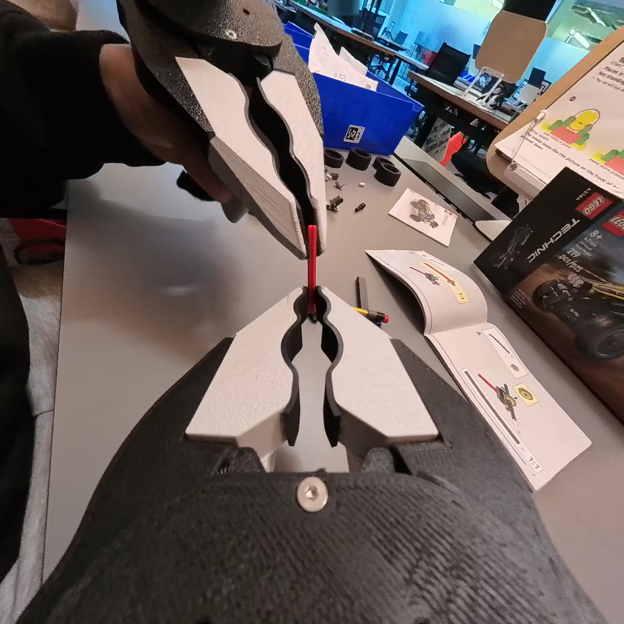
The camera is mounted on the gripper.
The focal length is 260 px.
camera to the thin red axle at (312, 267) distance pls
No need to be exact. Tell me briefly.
In camera coordinates, the thin red axle at (312, 267) has a depth of 0.13 meters.
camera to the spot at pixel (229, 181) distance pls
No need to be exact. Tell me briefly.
In camera coordinates, the spot at pixel (229, 181) has a depth of 0.12 meters.
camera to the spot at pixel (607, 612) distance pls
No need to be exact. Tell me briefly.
In camera coordinates, the spot at pixel (607, 612) has a depth of 0.16 meters.
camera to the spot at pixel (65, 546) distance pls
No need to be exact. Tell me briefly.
In camera coordinates, the spot at pixel (65, 546) has a depth of 0.11 meters.
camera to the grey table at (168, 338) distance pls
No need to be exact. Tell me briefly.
In camera coordinates, the grey table at (168, 338) has a depth of 0.18 meters.
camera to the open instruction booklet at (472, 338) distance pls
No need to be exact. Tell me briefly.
In camera coordinates, the open instruction booklet at (472, 338) has a depth of 0.27 meters.
